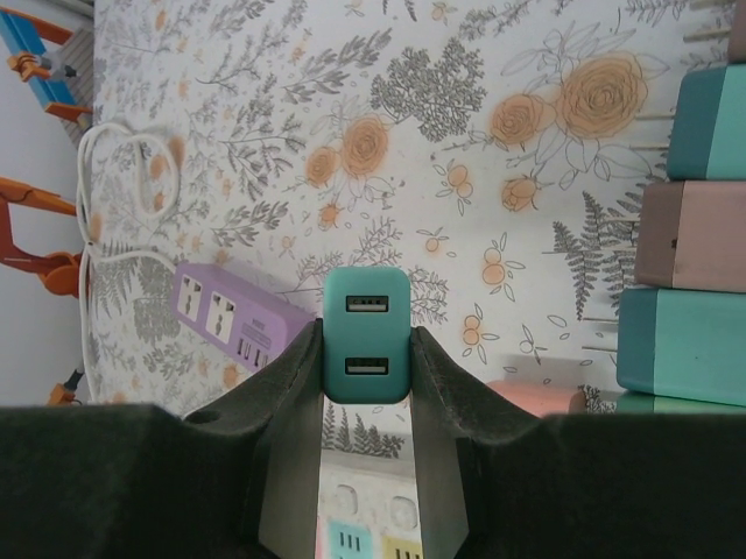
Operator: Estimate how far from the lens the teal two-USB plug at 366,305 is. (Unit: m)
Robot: 0.134 m
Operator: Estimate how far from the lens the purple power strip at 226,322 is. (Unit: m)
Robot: 0.352 m
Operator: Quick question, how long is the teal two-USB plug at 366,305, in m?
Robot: 0.039 m
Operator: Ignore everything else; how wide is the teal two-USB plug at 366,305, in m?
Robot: 0.025 m
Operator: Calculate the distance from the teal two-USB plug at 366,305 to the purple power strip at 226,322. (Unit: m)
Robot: 0.246 m
